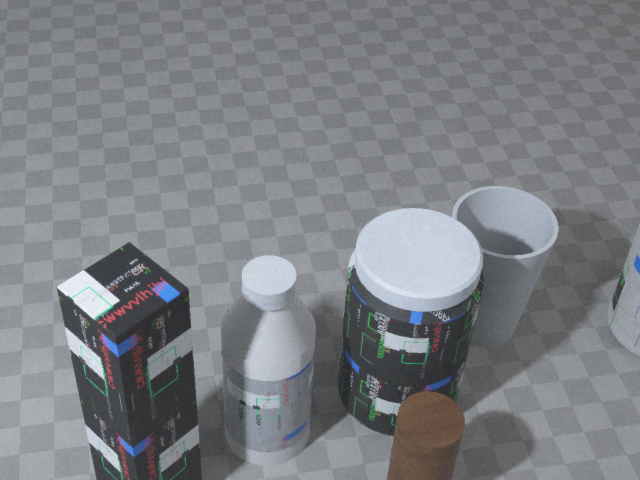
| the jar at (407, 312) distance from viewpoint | 56.2 cm |
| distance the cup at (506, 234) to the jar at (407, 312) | 16.2 cm |
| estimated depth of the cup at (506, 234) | 69.5 cm |
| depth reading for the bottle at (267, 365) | 55.5 cm |
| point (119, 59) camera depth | 93.8 cm |
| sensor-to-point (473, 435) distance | 64.9 cm |
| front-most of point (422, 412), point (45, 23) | point (422, 412) |
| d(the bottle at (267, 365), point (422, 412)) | 9.2 cm |
